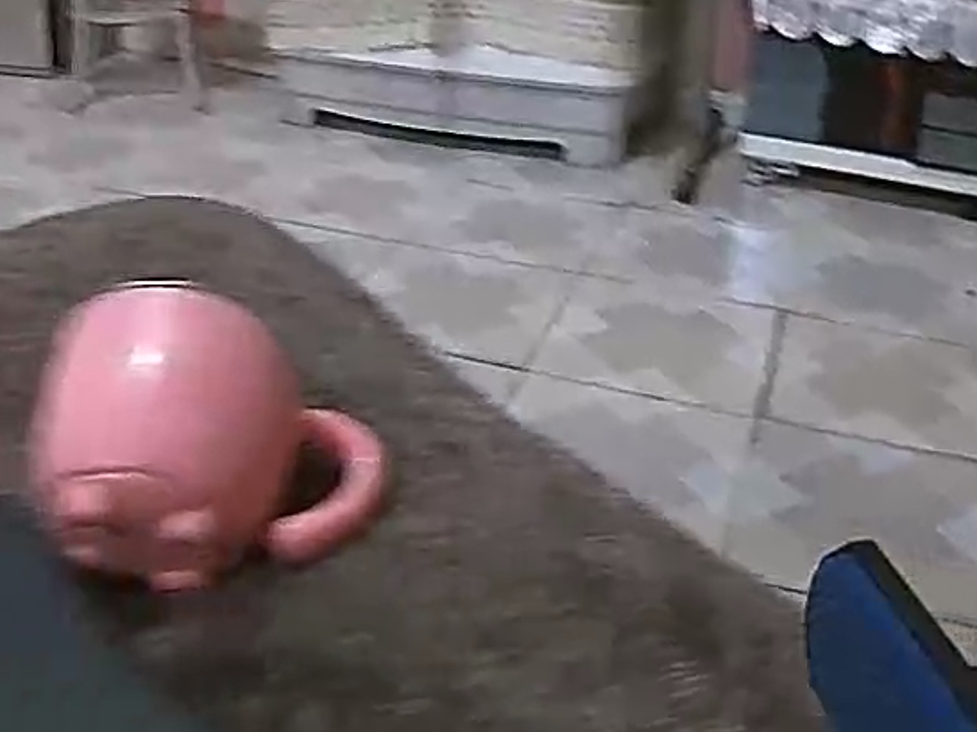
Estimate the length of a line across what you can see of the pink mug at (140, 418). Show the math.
True span ≈ 9.7 cm
Edges: (54, 333), (289, 564)
Apparent span = √((289 - 54)² + (564 - 333)²) = 330 px
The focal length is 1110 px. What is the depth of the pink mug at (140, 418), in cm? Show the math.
Depth = focal length × true span / apparent span = 1110 × 9.7 / 330 = 32.6 cm
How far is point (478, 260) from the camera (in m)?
1.693
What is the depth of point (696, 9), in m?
2.096
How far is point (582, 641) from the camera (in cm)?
28.8
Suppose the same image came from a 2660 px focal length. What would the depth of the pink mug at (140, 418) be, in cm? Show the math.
Depth = focal length × true span / apparent span = 2660 × 9.7 / 330 = 78.2 cm
